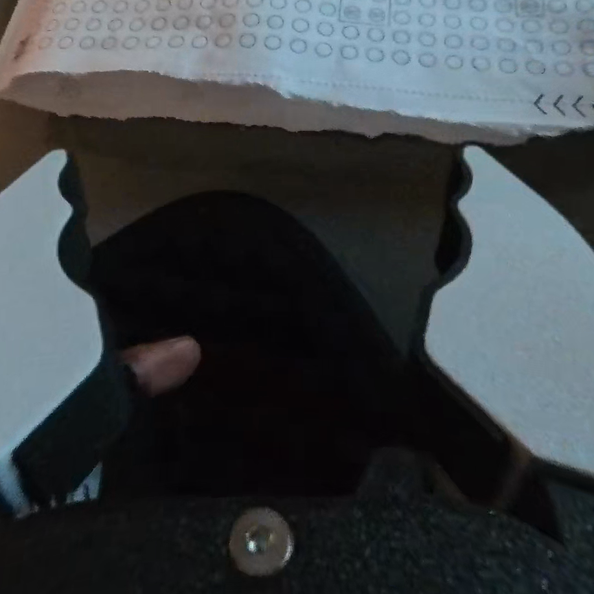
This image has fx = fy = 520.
ok so the surface at [295, 273] and the surface at [88, 353], which one is further away from the camera in this shot
=> The surface at [295, 273]
Estimate the distance between the camera and the surface at [493, 295]. Answer in centimeters.
=> Roughly 9 centimetres
Between the surface at [425, 573] and the surface at [291, 270], which is nearer the lens?
=> The surface at [425, 573]
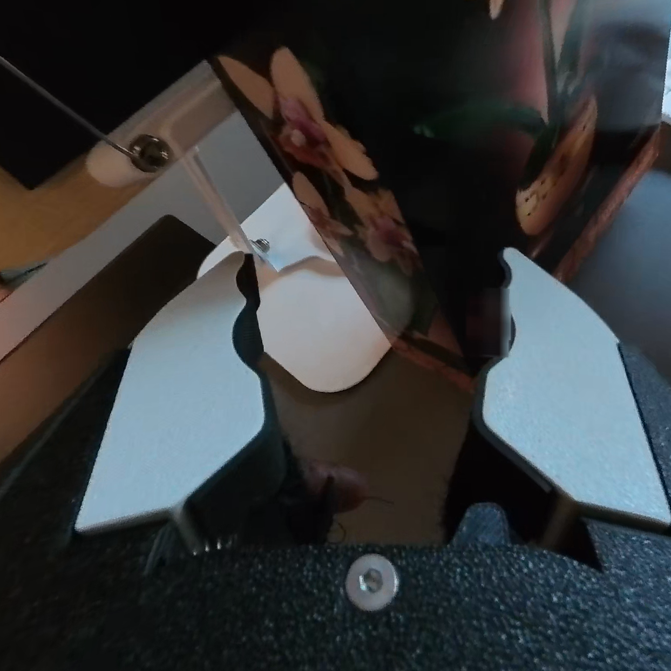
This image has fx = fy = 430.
ok so the surface at [490, 96] and the surface at [571, 495], which one is further away from the camera in this shot
=> The surface at [490, 96]
Estimate the distance between the camera and the surface at [220, 212]. Answer in centimeters.
=> Roughly 24 centimetres
Between the surface at [665, 392] and the surface at [48, 299], which is nearer the lens?
=> The surface at [665, 392]
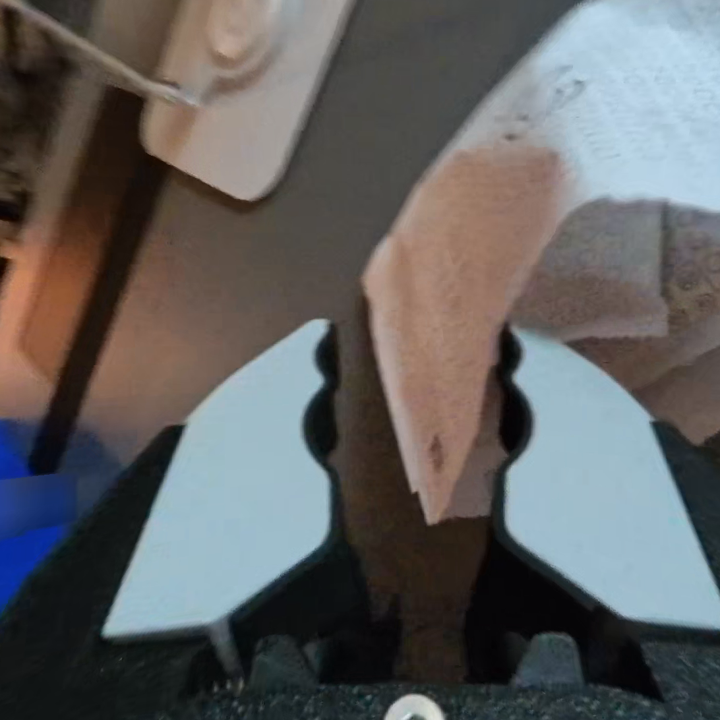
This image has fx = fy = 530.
ok so the surface at [521, 130] and the surface at [610, 506], which one is further away from the camera in this shot
=> The surface at [521, 130]
Estimate the distance between the camera and the surface at [14, 574]. Answer in centimeters.
=> Roughly 38 centimetres
Between the surface at [485, 520] and the surface at [501, 541], which is nearer the lens?
=> The surface at [501, 541]
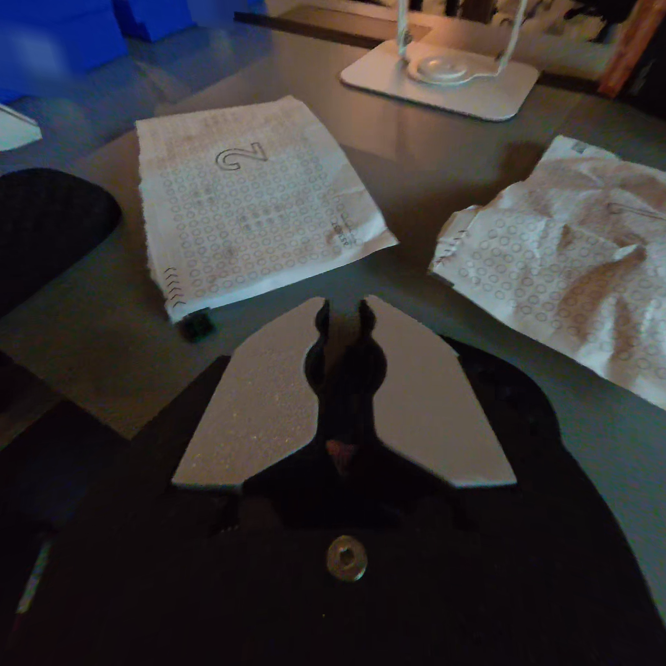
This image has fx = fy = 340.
ok so the surface at [446, 493] and the surface at [84, 309], which one is further away from the camera in this shot
=> The surface at [84, 309]
Estimate the distance between the camera and the surface at [201, 342]. Answer in centimeters.
=> Roughly 22 centimetres
Between the surface at [429, 40] and the surface at [473, 161], which is nearer the lens?
=> The surface at [473, 161]
